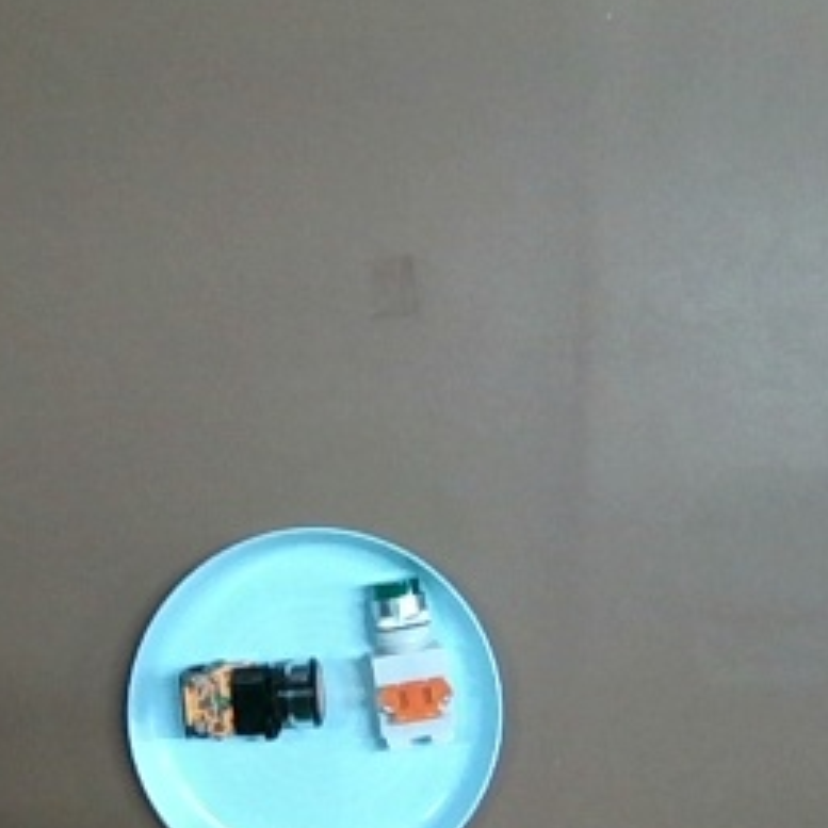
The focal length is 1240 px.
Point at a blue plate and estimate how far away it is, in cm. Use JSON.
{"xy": [318, 813], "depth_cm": 63.1}
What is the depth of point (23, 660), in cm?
62.9
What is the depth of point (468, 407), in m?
0.618
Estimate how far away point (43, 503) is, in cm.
62.3
